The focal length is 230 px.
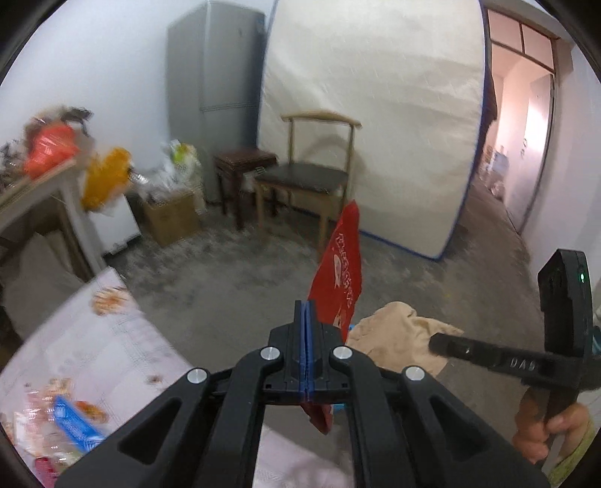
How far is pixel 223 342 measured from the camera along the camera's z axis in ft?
2.67

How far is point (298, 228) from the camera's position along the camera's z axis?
1486mm

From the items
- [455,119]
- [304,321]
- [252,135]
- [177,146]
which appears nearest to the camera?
[304,321]

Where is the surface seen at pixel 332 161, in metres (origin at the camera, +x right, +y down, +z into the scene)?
(0.200, -0.572, 1.352)

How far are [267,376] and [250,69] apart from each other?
193.6 cm

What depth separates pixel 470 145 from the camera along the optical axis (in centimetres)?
87.5

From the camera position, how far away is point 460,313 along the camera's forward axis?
941mm

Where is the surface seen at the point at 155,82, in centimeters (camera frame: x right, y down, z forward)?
(-121.8, -143.3, 123.8)

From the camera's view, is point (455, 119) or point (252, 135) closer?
point (455, 119)

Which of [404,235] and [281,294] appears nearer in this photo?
[281,294]

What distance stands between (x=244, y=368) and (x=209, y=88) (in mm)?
1710

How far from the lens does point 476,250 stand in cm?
139.7

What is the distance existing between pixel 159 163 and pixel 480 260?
2733mm

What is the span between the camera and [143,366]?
0.819 ft

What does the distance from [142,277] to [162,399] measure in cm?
129.7

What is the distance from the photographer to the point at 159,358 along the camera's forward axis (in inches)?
10.82

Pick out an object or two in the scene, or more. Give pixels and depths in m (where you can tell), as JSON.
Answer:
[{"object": "grey floor", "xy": [233, 277], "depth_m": 1.106}, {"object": "open doorway", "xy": [526, 149]}, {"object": "tall grey fridge", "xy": [216, 93], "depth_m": 1.240}, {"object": "cardboard box", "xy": [173, 215], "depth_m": 1.204}, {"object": "cluttered table", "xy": [45, 176]}, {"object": "dark stool", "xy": [244, 161], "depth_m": 1.197}]

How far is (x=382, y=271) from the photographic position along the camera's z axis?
3.889 feet
